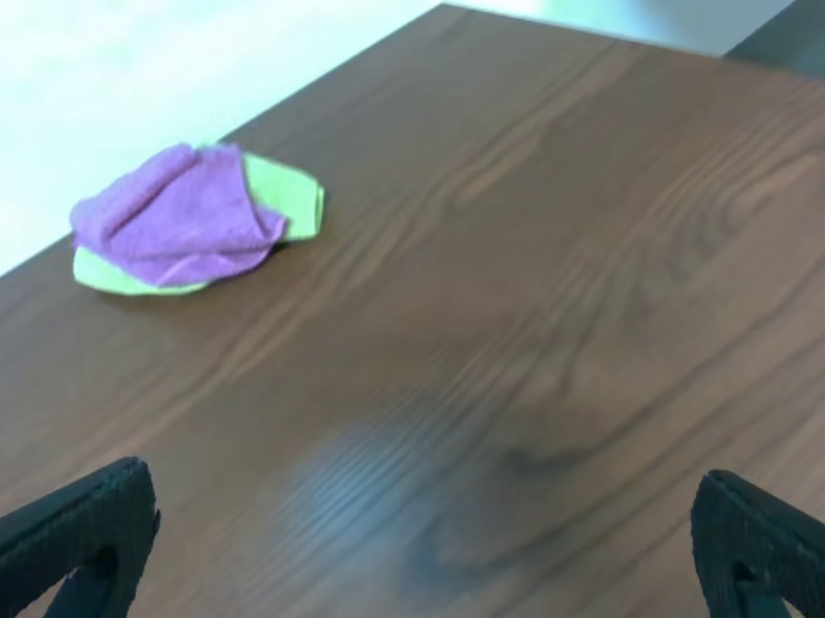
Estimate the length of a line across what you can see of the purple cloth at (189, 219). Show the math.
True span ≈ 12.4 cm
Edge pixels: (117, 265), (245, 185)
Span in the image = √((245 − 117)² + (265 − 185)²) = 151 px
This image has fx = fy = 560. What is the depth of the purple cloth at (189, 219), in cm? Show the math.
Depth = focal length × true span / span in the image = 560 × 12.4 / 151 = 46.0 cm
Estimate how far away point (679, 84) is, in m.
0.488
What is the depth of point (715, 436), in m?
0.285
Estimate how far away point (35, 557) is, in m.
0.067
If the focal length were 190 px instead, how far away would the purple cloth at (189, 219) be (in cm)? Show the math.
Depth = focal length × true span / span in the image = 190 × 12.4 / 151 = 15.6 cm
